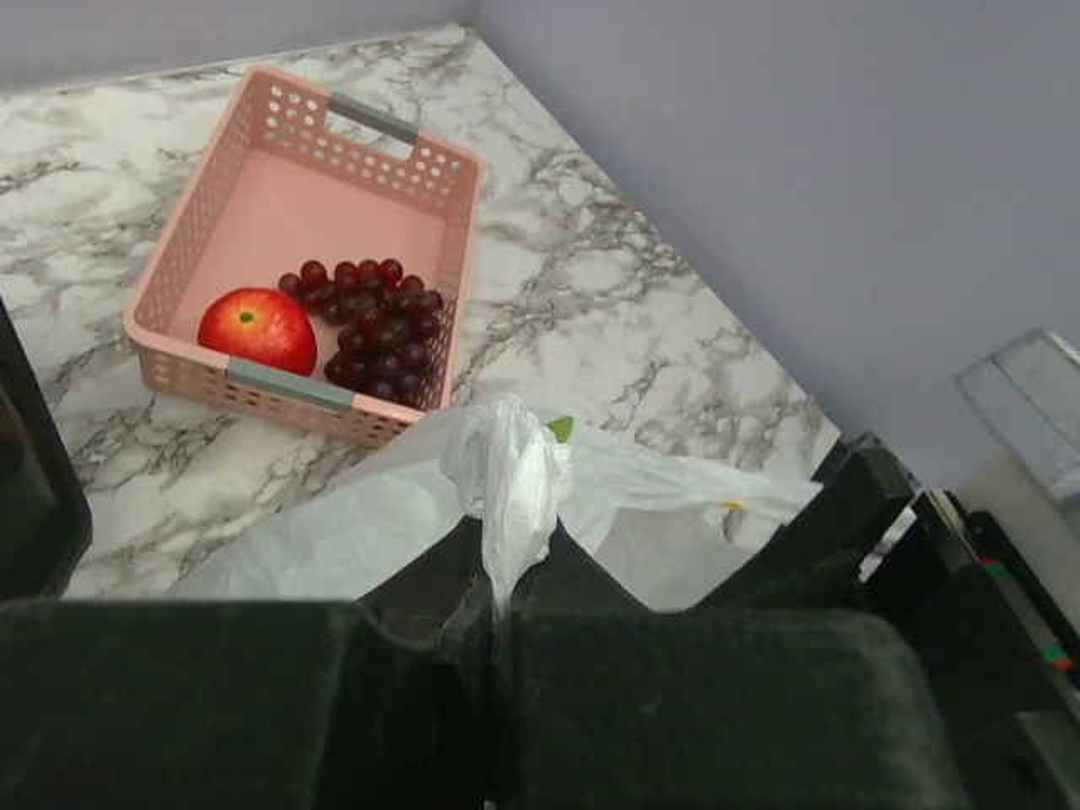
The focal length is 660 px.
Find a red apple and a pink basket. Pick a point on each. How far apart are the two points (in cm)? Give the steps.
Red apple: at (257, 324), depth ≈ 44.1 cm
Pink basket: at (282, 193), depth ≈ 59.3 cm
Offset across the image ≈ 14.6 cm
Depth offset = 59.3 − 44.1 = 15.2 cm
Total distance = √(offset across the image² + depth offset²) = √(14.6² + 15.2²) = 21.1 cm
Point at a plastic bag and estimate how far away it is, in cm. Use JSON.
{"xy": [361, 539], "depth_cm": 31.1}
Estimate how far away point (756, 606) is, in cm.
22.1
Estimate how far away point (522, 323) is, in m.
0.654
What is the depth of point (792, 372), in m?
0.830
